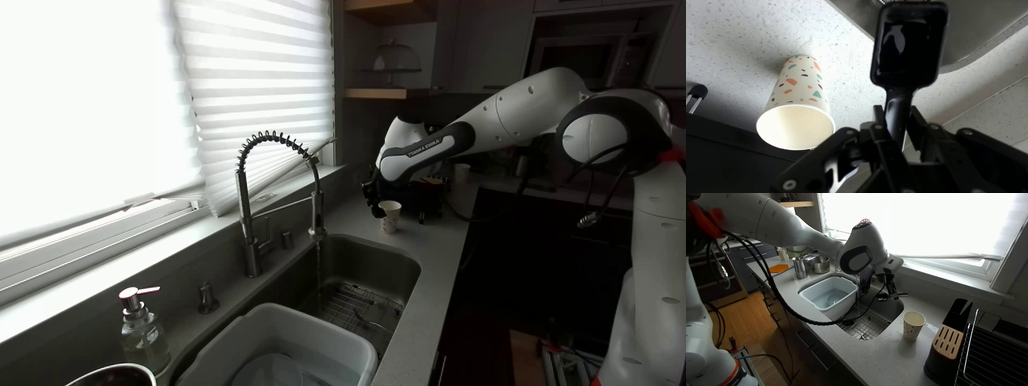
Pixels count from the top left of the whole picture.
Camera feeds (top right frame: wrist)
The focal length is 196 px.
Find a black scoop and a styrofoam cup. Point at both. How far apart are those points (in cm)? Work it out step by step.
Black scoop: at (909, 53), depth: about 13.0 cm
Styrofoam cup: at (801, 80), depth: about 23.3 cm
Difference across the image: about 10.2 cm
Depth difference = 23.3 - 13.0 = 10.3 cm
Total distance = sqrt(difference across the image^2 + depth difference^2) = sqrt(10.2^2 + 10.3^2) = 14.5 cm
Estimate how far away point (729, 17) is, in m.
0.236
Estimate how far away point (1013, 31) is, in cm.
31.8
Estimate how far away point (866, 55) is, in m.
0.303
